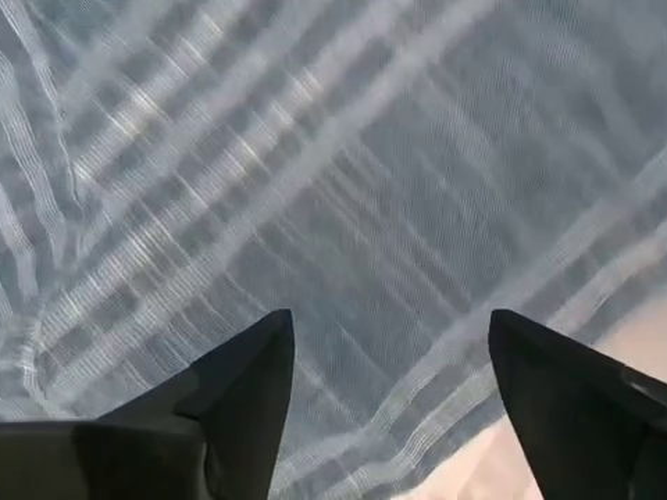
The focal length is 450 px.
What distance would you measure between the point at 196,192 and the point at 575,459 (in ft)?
0.40

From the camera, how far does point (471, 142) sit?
140 mm

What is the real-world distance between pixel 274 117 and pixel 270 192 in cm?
2.3

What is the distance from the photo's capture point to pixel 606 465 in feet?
0.21

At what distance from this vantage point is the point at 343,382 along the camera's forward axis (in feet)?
0.50

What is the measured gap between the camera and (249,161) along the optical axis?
5.60 inches

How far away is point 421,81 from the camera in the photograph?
0.453ft

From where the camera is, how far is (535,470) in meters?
0.08

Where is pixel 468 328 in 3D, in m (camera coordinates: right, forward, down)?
(0.045, 0.147, 0.026)

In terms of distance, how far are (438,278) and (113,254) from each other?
107 mm

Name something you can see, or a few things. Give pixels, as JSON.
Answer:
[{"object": "striped cloth", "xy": [317, 181]}]

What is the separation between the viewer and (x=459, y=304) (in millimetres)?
146

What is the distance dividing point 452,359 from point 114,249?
0.385ft

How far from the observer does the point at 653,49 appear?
13.0 centimetres

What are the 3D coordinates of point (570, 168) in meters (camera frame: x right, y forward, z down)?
(0.074, 0.138, -0.025)
